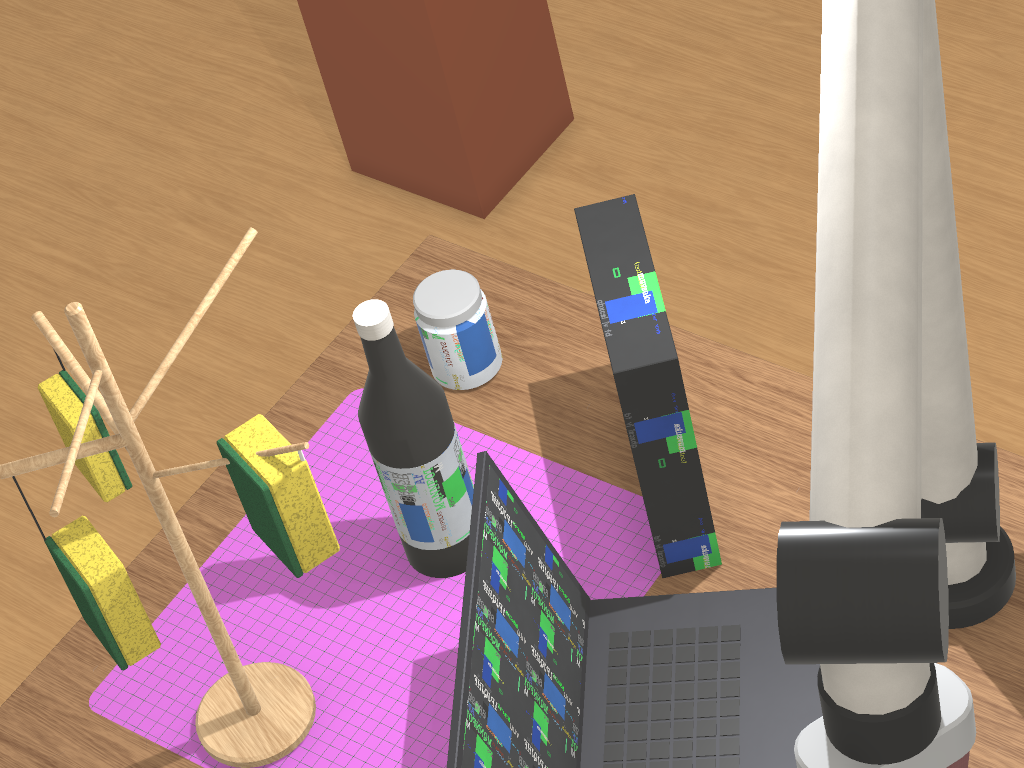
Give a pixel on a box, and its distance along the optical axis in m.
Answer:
[649,385], 2.093 m

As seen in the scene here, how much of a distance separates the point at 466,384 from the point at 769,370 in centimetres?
28.3

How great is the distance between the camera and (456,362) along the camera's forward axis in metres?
2.430

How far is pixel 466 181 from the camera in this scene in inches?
150.37

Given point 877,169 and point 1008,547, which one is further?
point 1008,547

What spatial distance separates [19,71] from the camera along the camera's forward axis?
4323mm

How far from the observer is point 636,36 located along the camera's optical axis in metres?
4.083

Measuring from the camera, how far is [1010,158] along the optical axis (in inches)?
147.41

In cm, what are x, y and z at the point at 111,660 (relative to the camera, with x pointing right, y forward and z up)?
(-35.5, 232.6, -24.5)

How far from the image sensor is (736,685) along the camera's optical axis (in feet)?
7.094

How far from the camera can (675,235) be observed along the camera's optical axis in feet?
12.366

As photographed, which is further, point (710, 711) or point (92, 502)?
point (92, 502)

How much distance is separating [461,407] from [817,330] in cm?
94.9

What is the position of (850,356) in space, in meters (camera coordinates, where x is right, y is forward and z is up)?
(0.194, 1.501, 0.016)

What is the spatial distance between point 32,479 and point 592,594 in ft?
5.243

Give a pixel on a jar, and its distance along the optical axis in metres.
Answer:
[456,330], 2.402 metres

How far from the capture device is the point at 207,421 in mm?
3697

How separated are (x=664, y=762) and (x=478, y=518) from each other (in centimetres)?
25.6

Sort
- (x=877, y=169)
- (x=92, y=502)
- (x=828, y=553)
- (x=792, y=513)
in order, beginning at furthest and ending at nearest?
(x=92, y=502) > (x=792, y=513) > (x=877, y=169) > (x=828, y=553)
